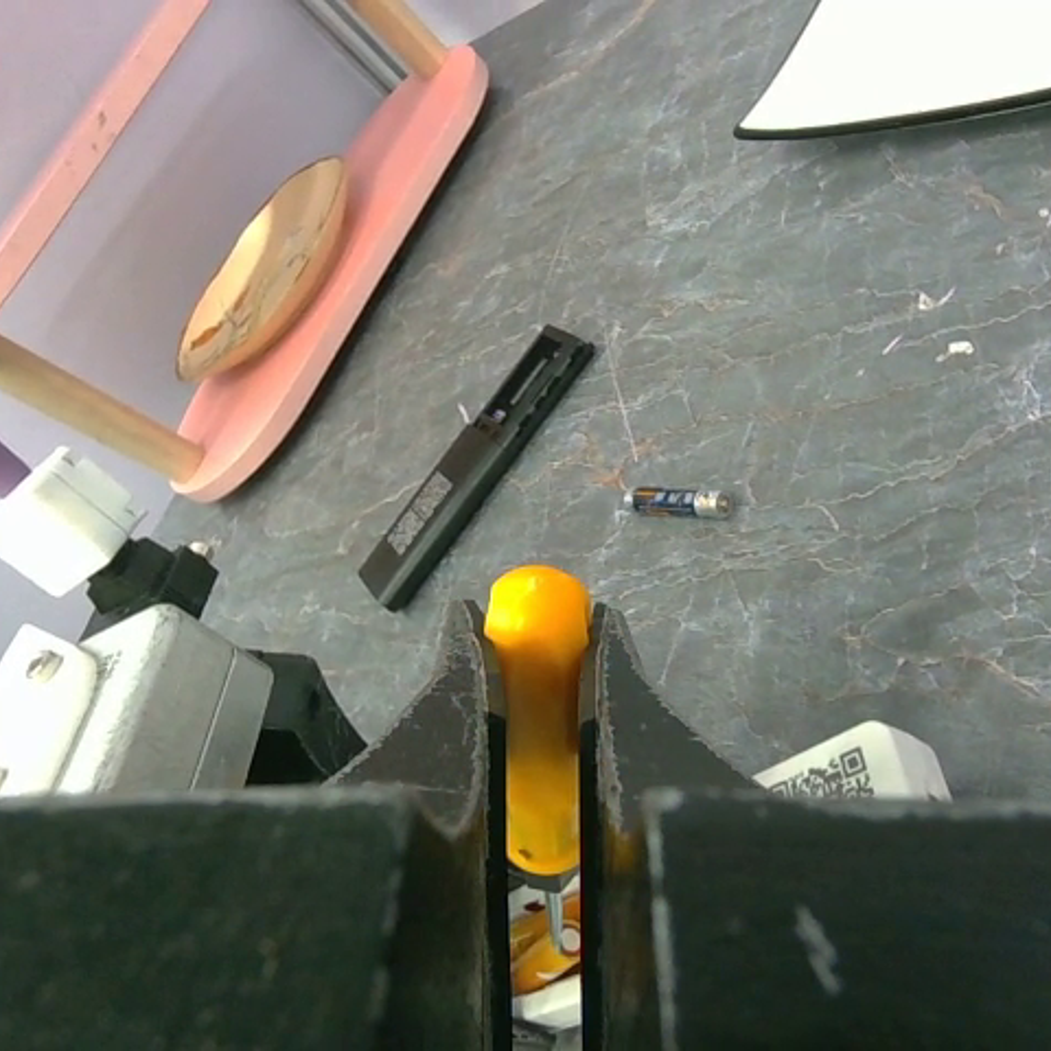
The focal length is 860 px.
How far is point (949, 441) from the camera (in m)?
0.249
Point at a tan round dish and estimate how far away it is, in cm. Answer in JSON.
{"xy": [279, 294], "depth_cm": 59.5}
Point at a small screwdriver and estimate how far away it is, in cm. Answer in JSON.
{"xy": [541, 607], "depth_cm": 12.1}
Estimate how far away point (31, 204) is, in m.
0.444
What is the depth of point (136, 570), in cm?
14.9
